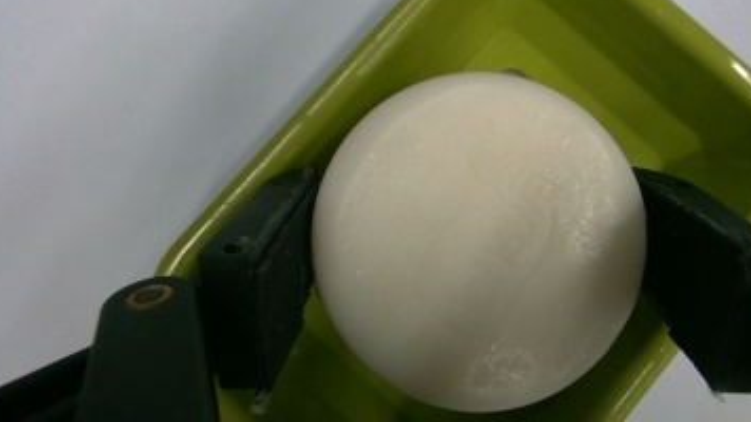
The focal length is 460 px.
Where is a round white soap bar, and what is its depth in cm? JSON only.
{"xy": [477, 247], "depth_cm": 7.5}
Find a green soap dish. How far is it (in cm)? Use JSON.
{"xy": [530, 3], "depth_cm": 12.1}
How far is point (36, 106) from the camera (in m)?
0.13
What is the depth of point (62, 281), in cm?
12.5
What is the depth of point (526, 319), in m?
0.07
